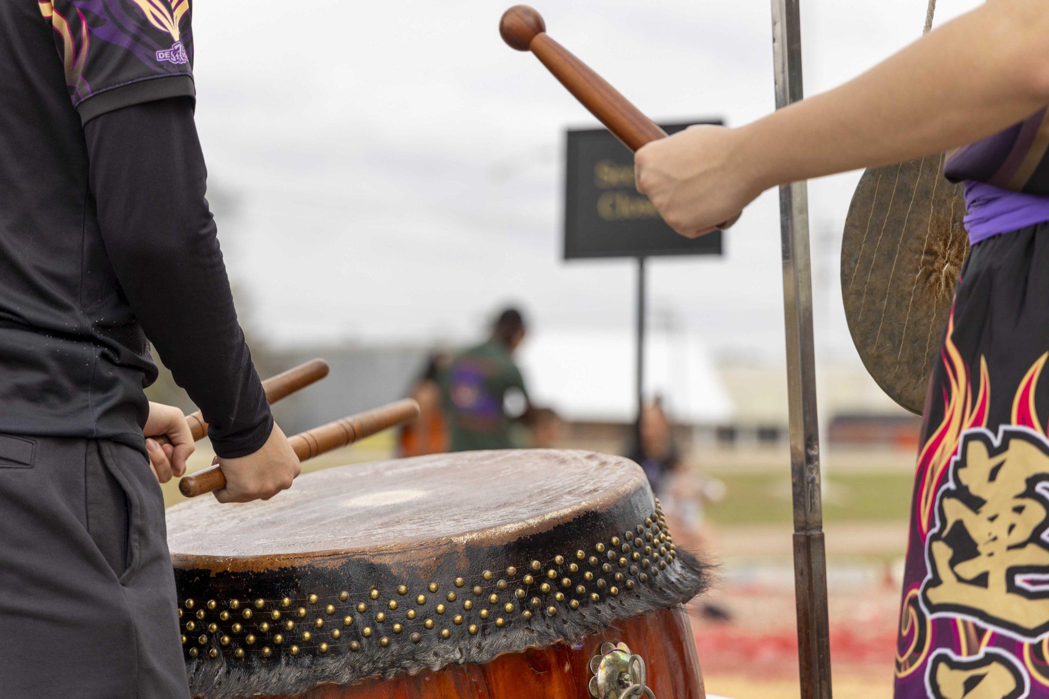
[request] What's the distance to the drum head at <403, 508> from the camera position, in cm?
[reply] about 180.3 cm
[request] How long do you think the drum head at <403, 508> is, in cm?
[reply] about 59.9 cm
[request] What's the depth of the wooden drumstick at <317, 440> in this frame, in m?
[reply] about 1.864 m
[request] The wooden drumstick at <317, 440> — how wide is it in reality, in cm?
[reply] about 3.3 cm
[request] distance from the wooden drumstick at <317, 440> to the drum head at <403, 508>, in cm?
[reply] about 15.4 cm
